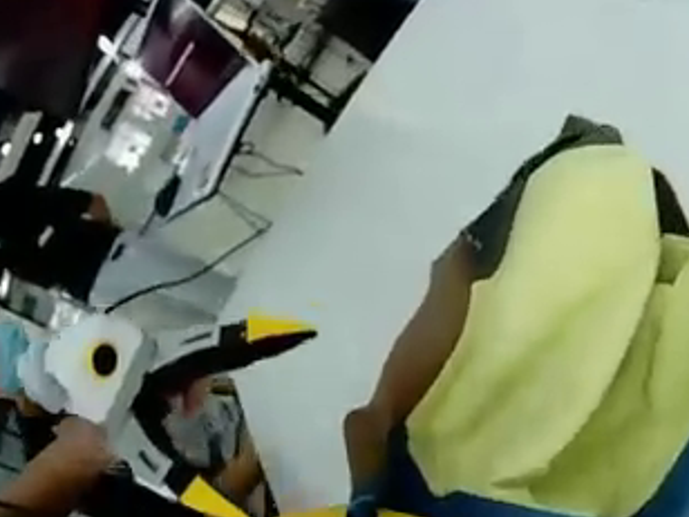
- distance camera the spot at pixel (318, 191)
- 0.666 m.
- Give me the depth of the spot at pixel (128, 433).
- 0.297 m.
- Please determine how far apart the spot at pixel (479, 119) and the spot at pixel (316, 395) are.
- 0.308 m.
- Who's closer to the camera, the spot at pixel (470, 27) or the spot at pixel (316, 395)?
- The spot at pixel (316, 395).
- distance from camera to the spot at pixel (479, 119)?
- 0.431 m.
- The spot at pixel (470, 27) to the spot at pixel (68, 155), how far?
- 6.074 m.
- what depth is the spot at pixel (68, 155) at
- 5.239 m.
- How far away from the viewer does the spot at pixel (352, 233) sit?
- 0.529 m.
